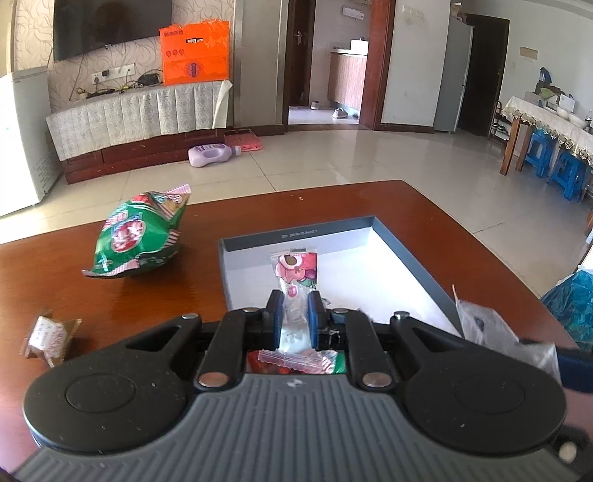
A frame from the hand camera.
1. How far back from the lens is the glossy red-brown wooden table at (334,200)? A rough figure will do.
approx. 0.4 m
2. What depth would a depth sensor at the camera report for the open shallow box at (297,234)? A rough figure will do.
approx. 0.3 m
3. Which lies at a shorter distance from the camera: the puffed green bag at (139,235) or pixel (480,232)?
the puffed green bag at (139,235)
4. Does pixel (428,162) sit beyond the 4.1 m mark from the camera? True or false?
false
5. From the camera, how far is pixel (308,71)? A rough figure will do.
approx. 3.0 m
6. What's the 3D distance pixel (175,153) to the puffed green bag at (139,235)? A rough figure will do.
approx. 1.6 m
